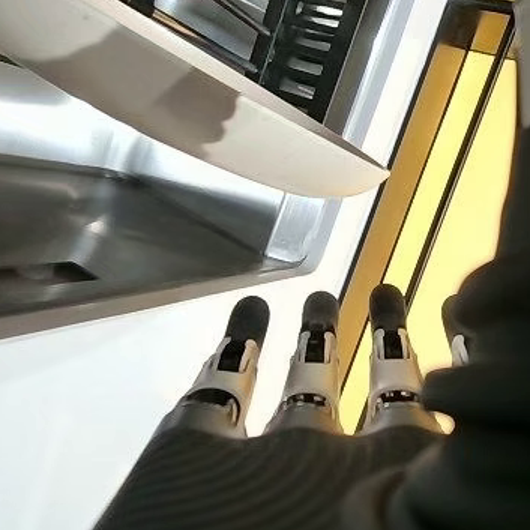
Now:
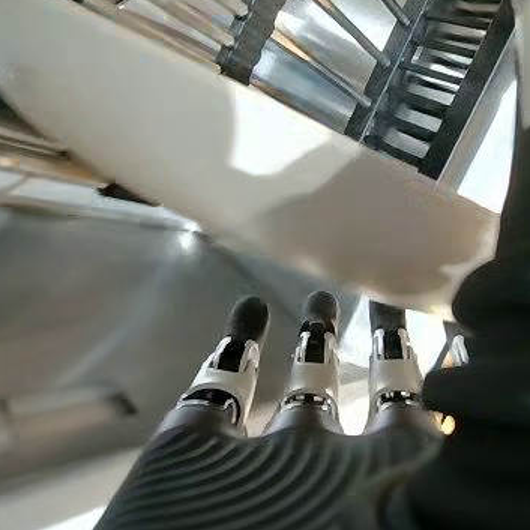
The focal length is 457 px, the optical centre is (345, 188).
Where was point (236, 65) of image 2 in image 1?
out of view
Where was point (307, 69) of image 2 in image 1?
out of view
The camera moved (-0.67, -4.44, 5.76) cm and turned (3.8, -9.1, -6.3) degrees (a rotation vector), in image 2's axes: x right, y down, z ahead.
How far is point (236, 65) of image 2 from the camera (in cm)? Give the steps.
Match in image 1: out of view, so can't triangulate
Estimated depth ≈ 24.3 cm
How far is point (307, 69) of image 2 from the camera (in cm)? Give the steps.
Match in image 1: out of view, so can't triangulate
Estimated depth ≈ 29.8 cm
